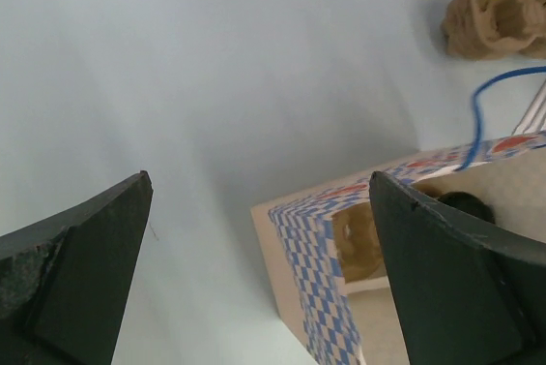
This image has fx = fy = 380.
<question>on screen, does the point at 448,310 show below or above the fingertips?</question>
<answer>In the camera image, the point at 448,310 is below the fingertips.</answer>
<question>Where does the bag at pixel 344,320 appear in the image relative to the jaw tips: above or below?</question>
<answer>In the image, the bag at pixel 344,320 is below the jaw tips.</answer>
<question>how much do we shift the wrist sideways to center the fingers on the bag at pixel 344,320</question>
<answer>Estimate: 5.7 cm right.</answer>
